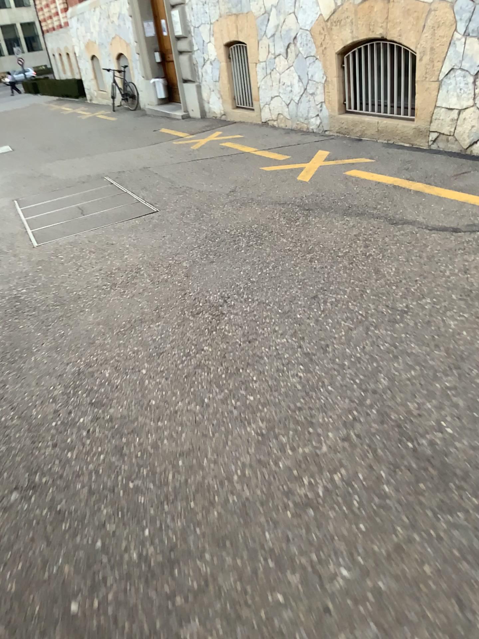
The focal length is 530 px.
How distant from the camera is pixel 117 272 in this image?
3867 millimetres

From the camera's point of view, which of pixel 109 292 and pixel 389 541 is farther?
pixel 109 292

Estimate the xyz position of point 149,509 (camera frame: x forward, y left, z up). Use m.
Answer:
(1.79, 0.30, -0.66)

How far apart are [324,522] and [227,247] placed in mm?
2595

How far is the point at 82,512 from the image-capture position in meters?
1.83

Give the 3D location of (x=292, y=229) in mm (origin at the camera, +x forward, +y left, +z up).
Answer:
(4031, -408, 632)

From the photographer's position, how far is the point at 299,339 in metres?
2.60

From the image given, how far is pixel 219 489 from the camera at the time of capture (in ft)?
5.94

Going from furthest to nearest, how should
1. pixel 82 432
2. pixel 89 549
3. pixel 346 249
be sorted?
pixel 346 249
pixel 82 432
pixel 89 549

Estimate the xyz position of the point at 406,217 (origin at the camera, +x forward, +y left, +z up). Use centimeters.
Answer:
(380, -121, 68)

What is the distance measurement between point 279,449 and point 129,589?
683 mm

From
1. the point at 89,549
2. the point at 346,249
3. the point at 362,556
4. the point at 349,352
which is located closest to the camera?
the point at 362,556

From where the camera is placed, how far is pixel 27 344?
10.1 feet

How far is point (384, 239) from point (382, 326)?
115 cm

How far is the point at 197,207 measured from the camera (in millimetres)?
4969

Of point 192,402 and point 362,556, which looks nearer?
point 362,556

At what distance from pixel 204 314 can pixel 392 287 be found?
3.45 feet

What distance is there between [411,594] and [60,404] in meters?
1.71

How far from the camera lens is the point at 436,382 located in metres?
2.12

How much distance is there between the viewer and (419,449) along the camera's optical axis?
181cm

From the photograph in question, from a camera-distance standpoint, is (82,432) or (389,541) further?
(82,432)

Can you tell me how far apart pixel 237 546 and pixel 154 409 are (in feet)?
2.71

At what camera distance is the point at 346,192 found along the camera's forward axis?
4586 millimetres
